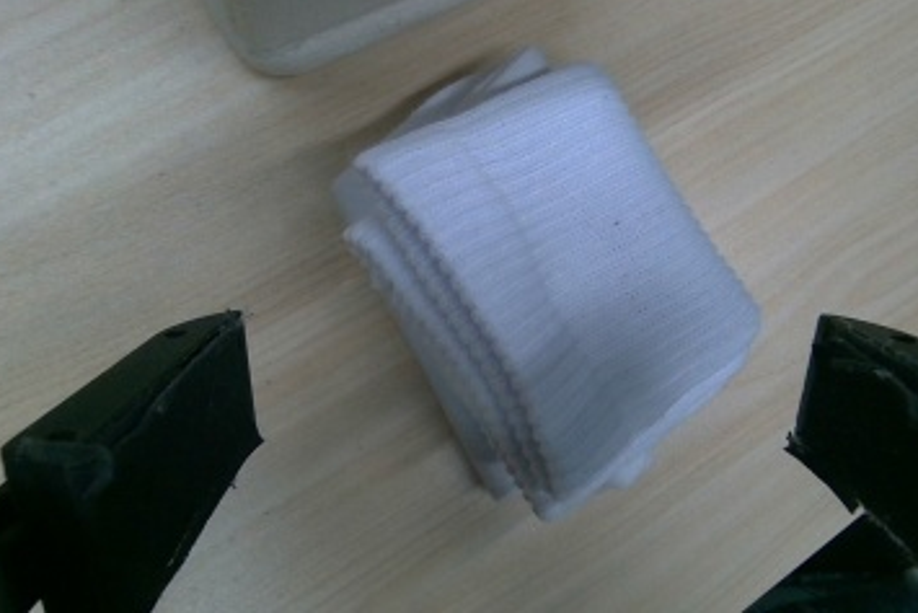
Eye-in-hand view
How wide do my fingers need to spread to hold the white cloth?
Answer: 6.9 cm.
